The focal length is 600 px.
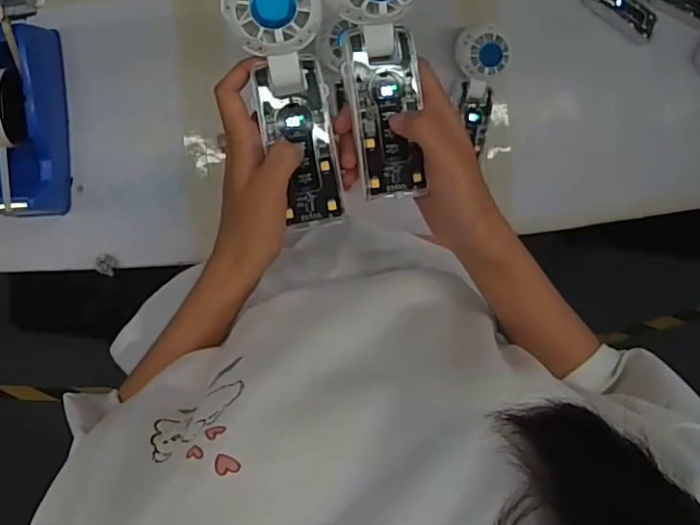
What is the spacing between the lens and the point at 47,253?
603 mm

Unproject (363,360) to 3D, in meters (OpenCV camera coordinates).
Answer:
(0.008, 0.054, 0.328)

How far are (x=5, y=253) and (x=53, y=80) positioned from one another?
20.5 centimetres

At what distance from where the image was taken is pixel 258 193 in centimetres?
34.3

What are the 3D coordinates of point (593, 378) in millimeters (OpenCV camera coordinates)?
(185, 91, 415)

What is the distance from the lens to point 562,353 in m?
0.410

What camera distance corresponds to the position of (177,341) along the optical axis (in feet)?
1.261

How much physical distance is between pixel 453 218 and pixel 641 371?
18.5 cm

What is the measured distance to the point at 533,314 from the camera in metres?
0.396

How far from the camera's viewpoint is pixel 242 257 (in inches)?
14.04

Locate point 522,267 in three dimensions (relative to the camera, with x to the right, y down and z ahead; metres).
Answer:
(0.115, 0.006, 0.386)

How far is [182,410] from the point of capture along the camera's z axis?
13.04 inches

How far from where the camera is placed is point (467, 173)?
35.2 cm

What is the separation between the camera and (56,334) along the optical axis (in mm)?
1295
